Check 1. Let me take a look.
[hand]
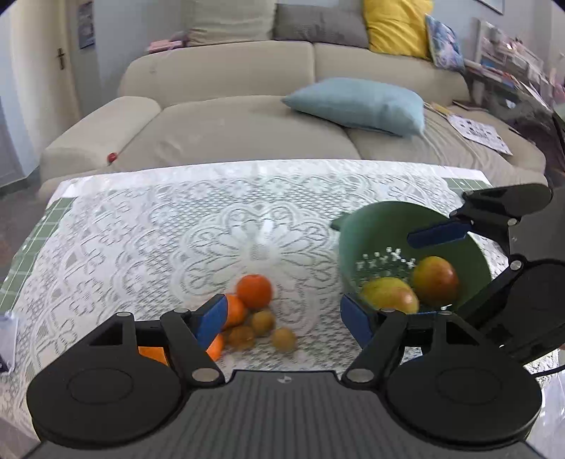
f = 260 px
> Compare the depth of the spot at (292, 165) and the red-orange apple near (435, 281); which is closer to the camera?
The red-orange apple near (435, 281)
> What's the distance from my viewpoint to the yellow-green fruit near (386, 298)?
24.8 cm
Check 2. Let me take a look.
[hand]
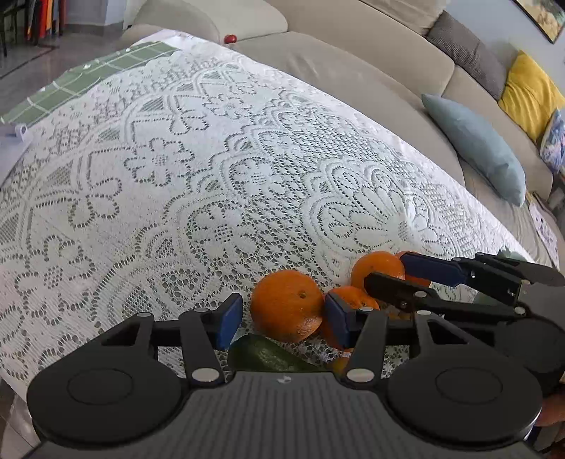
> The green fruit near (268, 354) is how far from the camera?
13.2 cm
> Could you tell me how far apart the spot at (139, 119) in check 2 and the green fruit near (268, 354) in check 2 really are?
26.3 cm
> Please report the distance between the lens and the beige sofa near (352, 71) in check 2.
62.1 cm
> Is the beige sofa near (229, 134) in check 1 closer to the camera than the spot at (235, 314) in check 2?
No
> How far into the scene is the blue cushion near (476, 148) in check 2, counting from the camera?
58.7 cm
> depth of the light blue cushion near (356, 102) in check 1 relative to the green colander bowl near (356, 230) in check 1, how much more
38.0 cm
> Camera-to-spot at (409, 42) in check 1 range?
100.5 cm
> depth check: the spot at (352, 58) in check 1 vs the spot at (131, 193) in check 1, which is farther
The spot at (352, 58) in check 1
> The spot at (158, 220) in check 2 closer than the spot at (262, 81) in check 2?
Yes
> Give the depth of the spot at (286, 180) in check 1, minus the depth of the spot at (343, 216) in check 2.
25.4 cm
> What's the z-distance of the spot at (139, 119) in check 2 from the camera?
23.6 cm
